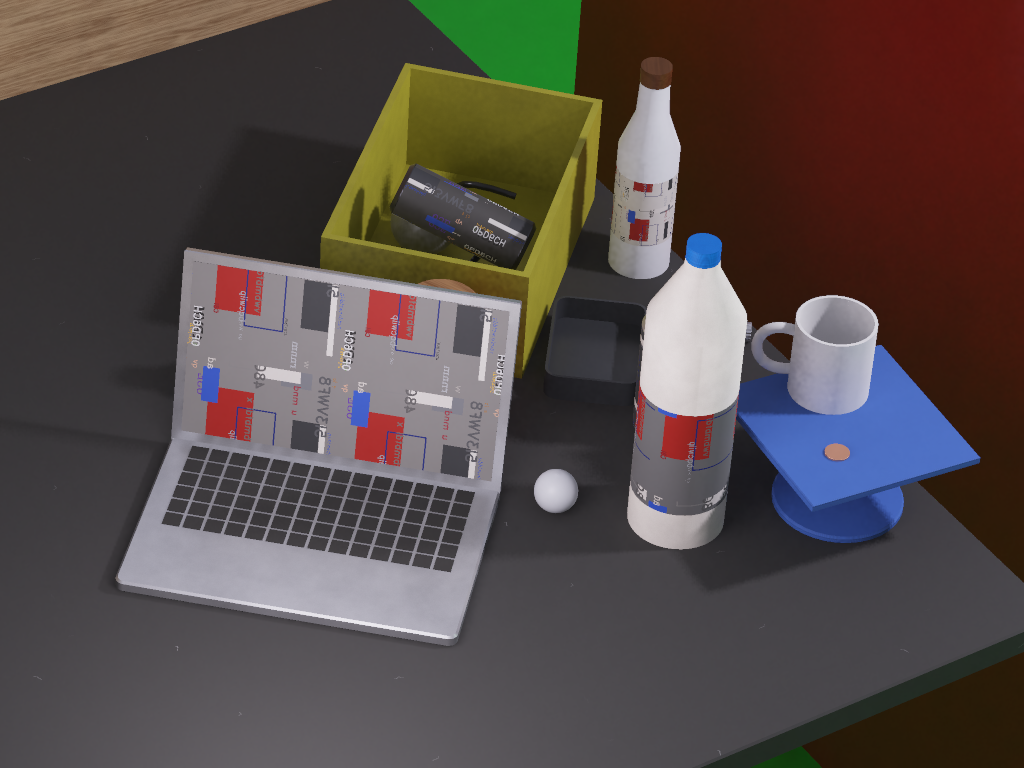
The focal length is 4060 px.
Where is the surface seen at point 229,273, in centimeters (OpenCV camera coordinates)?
(-25.3, -9.9, 363.3)

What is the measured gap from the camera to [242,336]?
3.66m

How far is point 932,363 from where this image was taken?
13.627 feet

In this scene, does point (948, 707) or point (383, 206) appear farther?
point (948, 707)

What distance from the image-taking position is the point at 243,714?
345.1 centimetres

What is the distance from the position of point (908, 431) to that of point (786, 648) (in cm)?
24.1

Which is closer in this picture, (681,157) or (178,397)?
(178,397)

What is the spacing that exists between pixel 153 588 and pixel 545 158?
28.09 inches

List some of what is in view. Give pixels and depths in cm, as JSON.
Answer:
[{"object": "can", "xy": [462, 217], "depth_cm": 383.1}, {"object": "ball", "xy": [556, 491], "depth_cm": 364.9}]

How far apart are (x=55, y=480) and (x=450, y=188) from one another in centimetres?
47.7

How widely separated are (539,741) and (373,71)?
3.276ft

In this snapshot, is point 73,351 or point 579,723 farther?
point 73,351

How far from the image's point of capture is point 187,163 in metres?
4.06

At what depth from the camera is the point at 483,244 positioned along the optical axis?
3836mm

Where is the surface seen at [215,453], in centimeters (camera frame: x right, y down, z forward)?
(-27.0, 6.3, 369.5)

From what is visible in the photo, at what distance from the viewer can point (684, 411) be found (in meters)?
3.55

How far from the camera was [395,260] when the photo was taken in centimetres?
377.5

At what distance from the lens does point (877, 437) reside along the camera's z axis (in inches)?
143.27
